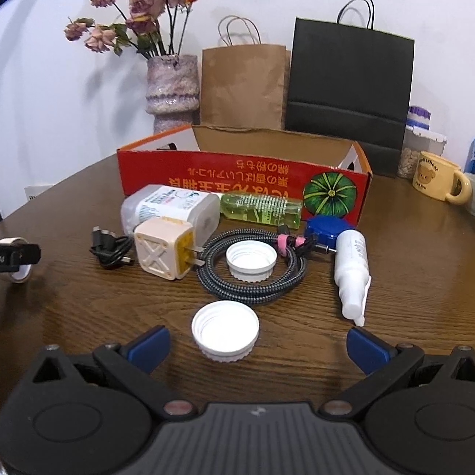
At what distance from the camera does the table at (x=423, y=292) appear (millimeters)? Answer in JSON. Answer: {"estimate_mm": 221}
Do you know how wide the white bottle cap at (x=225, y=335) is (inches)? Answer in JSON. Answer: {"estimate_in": 1.6}
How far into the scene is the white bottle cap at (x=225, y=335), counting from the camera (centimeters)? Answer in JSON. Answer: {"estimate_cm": 15.7}
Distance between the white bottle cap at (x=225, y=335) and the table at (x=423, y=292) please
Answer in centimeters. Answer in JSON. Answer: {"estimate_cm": 18.6}
